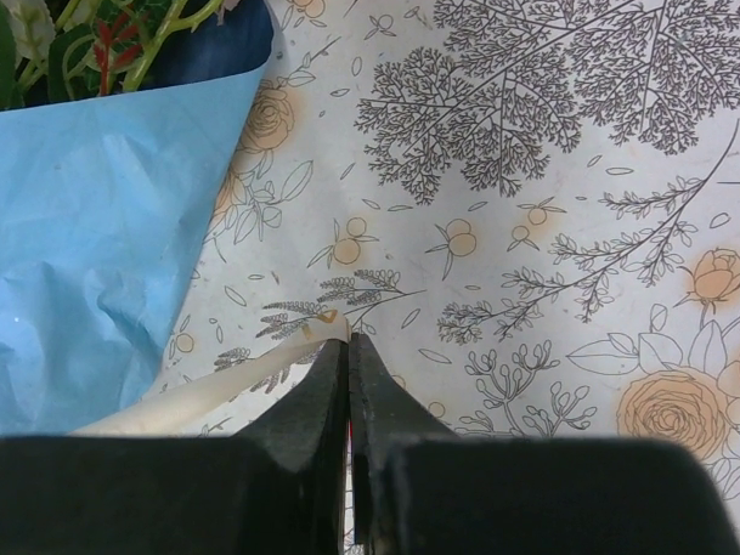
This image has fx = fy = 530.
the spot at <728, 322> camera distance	195 mm.
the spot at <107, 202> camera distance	194 mm.
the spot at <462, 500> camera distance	31 mm.
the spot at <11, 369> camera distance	196 mm.
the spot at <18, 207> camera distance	179 mm.
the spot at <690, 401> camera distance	200 mm.
